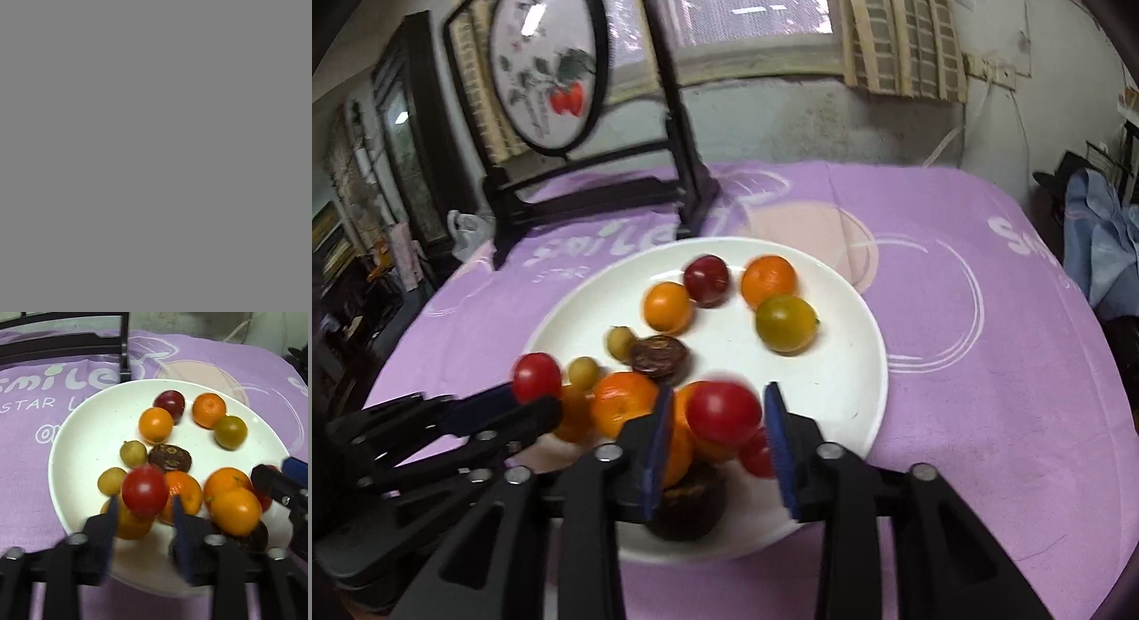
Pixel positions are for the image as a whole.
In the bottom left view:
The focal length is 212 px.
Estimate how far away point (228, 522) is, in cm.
13.1
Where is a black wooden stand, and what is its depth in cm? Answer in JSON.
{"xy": [34, 347], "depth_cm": 30.4}
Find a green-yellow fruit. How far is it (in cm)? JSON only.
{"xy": [230, 432], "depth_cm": 22.2}
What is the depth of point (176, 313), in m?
0.832
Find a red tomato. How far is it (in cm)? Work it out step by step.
Pixel: (144, 491)
Opposite edges: (134, 514), (155, 467)
Span in the image = sqrt((155 - 134)^2 + (514 - 467)^2) = 51 px
Real span: about 2.9 cm
Distance from the camera = focal length * real span / span in the image = 212 * 2.9 / 51 = 12.1 cm
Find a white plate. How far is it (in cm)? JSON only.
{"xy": [89, 434], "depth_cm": 22.2}
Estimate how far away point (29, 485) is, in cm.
18.6
